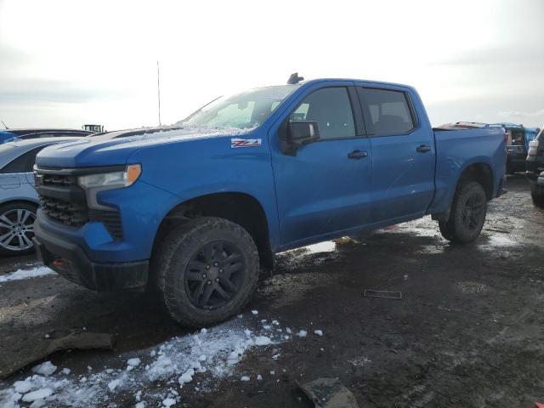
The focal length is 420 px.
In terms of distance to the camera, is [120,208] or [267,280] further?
[267,280]

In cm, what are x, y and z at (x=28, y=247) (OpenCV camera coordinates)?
(-315, 57, 545)

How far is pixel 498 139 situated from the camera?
559 centimetres

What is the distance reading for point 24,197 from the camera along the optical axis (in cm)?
533

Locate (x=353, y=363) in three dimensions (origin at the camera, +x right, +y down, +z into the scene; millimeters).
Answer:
(534, 1048, 2766)

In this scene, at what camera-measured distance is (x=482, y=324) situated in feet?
10.9

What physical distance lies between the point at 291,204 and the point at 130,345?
5.42 ft

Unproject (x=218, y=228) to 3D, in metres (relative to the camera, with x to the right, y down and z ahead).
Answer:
(-0.41, 0.18, 3.20)

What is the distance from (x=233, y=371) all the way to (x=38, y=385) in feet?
3.87

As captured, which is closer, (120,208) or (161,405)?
(161,405)

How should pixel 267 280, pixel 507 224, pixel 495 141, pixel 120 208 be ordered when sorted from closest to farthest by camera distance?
pixel 120 208, pixel 267 280, pixel 495 141, pixel 507 224

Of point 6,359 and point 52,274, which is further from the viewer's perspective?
point 52,274

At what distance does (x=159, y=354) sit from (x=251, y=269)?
943 mm

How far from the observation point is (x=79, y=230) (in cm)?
289

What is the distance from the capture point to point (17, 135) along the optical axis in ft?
22.9

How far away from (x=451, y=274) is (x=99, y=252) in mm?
3534

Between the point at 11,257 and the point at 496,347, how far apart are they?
5516 millimetres

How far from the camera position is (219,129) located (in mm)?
3623

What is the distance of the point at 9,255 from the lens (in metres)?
5.36

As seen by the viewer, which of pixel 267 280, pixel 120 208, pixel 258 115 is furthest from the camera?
pixel 267 280

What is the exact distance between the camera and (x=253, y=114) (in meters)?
3.74

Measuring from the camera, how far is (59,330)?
3342mm

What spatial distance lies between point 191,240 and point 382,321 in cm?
167
